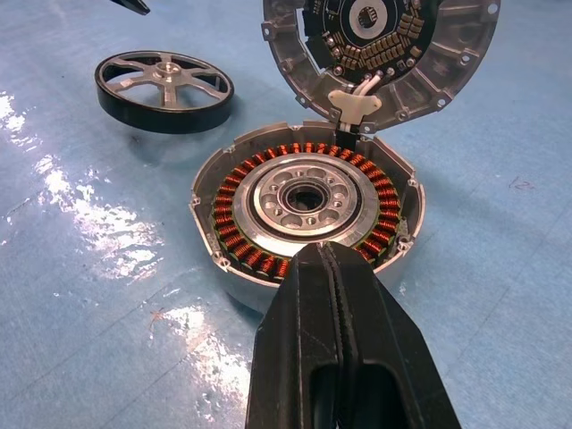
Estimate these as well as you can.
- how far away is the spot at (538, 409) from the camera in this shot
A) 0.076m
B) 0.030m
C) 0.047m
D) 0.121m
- D
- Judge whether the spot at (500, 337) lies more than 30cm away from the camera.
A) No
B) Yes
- A
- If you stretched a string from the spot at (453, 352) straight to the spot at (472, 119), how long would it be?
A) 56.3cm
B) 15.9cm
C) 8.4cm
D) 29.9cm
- B
